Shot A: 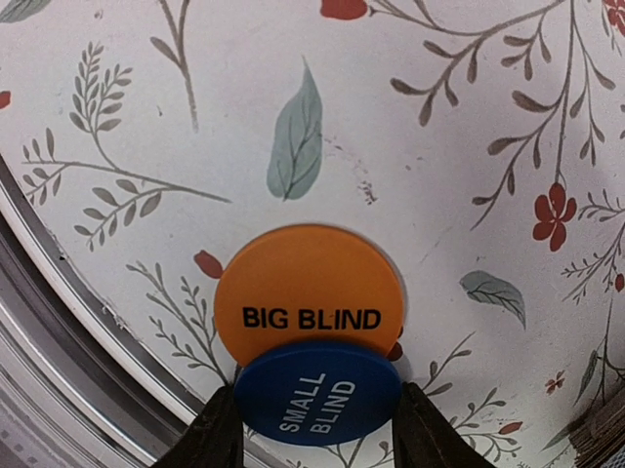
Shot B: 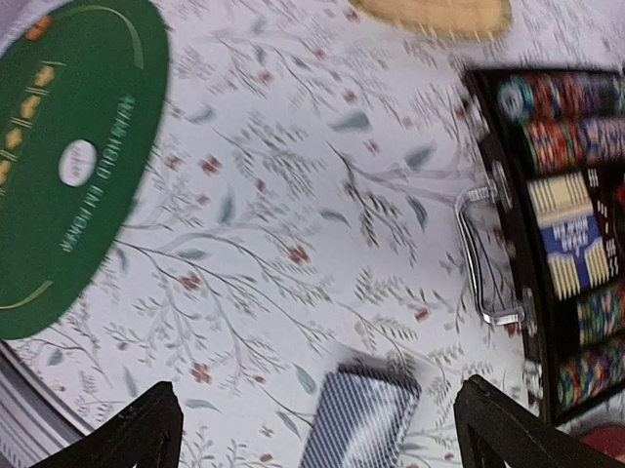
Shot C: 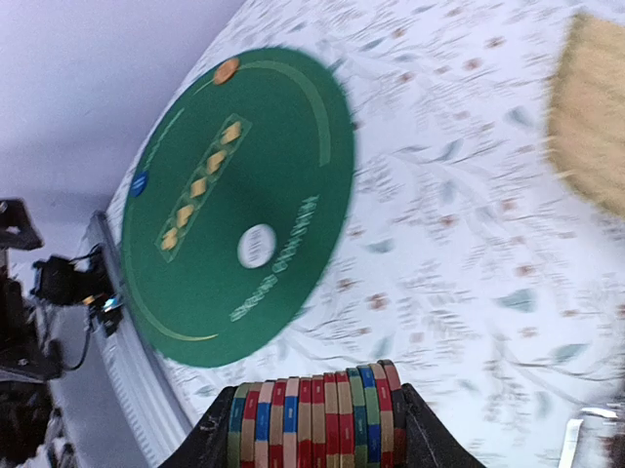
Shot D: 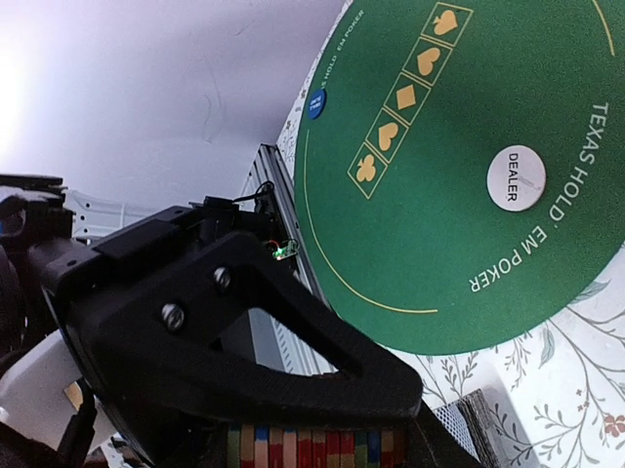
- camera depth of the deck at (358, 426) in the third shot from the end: 20 cm
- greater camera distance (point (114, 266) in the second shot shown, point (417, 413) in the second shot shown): point (114, 266) in the second shot shown
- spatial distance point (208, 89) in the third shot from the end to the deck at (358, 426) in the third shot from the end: 30 cm
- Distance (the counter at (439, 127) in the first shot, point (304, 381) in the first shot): 7 cm
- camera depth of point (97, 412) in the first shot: 10 cm
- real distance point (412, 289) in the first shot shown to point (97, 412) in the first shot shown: 13 cm
